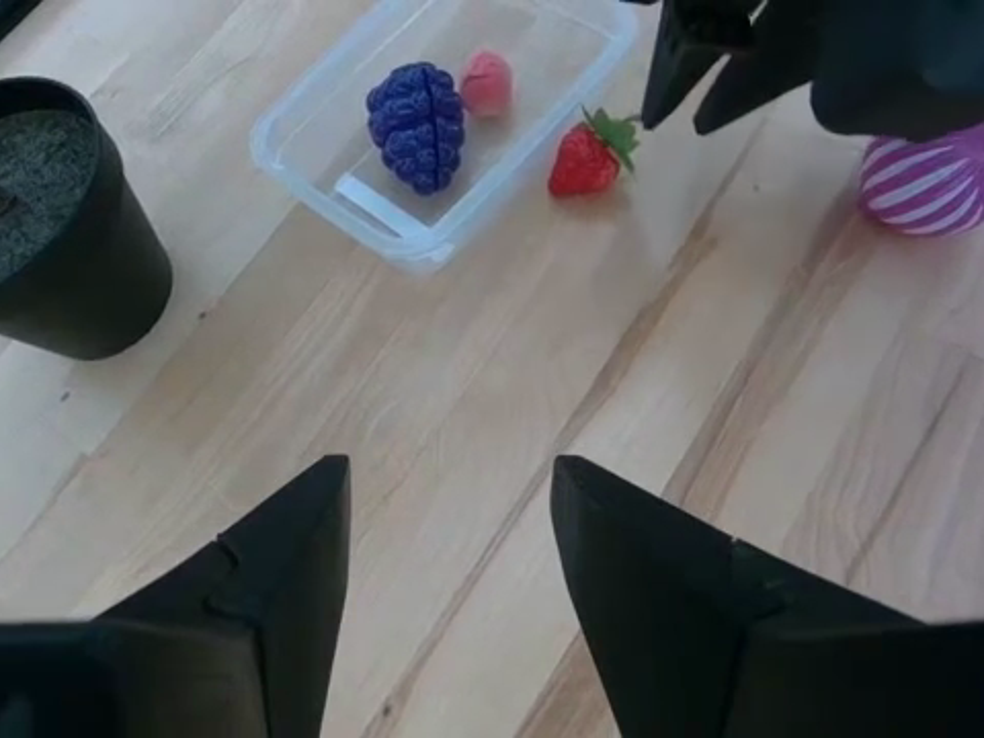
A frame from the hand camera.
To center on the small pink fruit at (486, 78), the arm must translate right.
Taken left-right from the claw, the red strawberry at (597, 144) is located 8.5cm to the right.
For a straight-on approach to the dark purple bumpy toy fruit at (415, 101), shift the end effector 0.1cm to the left and 7.0cm up.
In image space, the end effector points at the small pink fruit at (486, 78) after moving up.
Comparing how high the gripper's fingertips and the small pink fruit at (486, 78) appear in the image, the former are lower.
